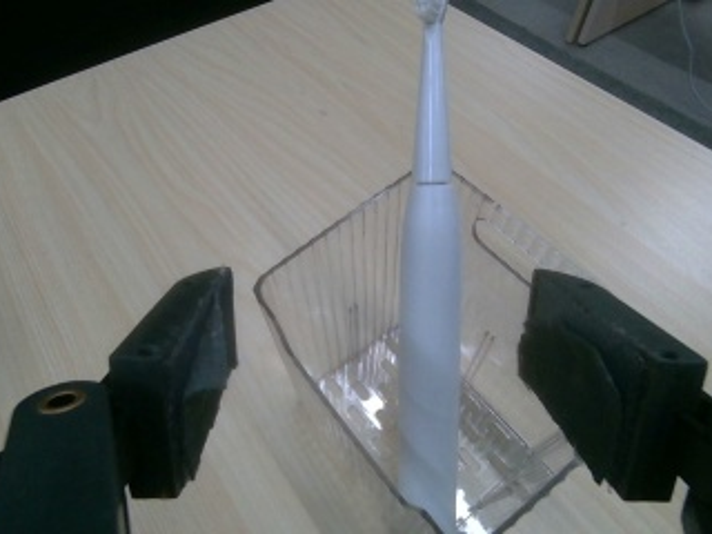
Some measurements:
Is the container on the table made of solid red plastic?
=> No, the container is clear and see-through, not red.
Say the depth of the spot at pixel 659,63. Measure in centimeters. Roughly is fine.
=> 163 cm
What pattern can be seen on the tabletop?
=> The tabletop has a light wood-grain pattern.
Quick one: depth of the toothbrush handle @ 432,334 in centimeters? Roughly is fine.
=> 18 cm
Work out how far the toothbrush handle @ 432,334 is from the spot at pixel 274,90. Measure in centimeters. Roughly is fine.
=> 31 cm
How far back from the lens is the spot at pixel 70,147 in centimeters? Roughly is fine.
=> 37 cm
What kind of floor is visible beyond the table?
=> The floor beyond the table is grey and looks like carpet.
